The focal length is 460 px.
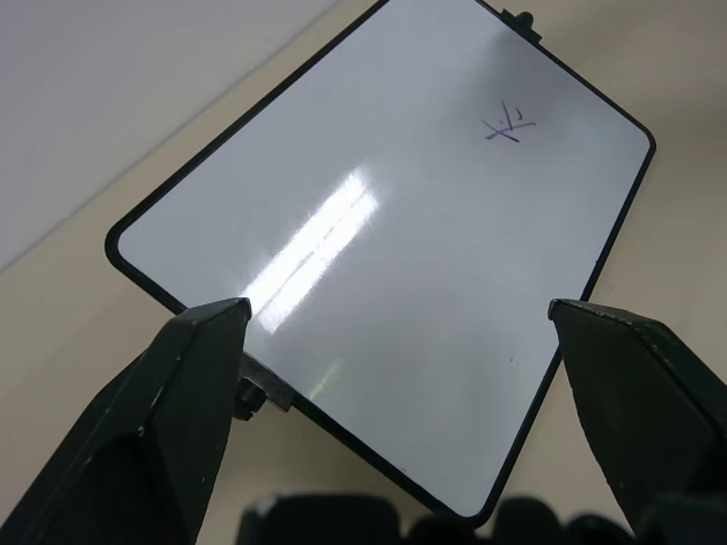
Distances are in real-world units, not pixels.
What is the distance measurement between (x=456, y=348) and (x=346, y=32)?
17.1 centimetres

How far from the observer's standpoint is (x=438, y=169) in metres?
0.23

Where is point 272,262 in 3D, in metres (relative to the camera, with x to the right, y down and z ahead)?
(-0.037, -0.004, 0.186)

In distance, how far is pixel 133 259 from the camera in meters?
0.17

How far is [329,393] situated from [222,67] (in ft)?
0.98

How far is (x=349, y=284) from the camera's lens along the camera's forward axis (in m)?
0.19

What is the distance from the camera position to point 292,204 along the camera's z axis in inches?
7.74

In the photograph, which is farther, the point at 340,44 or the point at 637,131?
the point at 637,131

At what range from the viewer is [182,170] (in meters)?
0.18

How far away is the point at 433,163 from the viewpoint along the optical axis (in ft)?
0.75

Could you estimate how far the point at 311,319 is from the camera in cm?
18.5

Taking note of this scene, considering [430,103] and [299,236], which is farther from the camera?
[430,103]

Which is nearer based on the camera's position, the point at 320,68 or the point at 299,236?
the point at 299,236

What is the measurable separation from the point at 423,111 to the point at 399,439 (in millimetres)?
161

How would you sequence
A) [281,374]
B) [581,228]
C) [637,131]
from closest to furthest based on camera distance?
[281,374] < [581,228] < [637,131]

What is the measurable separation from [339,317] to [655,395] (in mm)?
132

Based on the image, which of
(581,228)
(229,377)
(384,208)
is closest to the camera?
(229,377)

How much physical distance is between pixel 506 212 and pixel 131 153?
0.927 ft

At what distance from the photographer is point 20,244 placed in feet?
1.06

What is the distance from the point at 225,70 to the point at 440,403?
0.31m

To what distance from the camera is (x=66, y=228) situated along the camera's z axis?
32.9 centimetres

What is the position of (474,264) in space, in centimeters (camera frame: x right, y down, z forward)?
(5.2, -0.4, 21.6)

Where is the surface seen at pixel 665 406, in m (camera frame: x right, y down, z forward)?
(0.045, 0.020, 0.067)
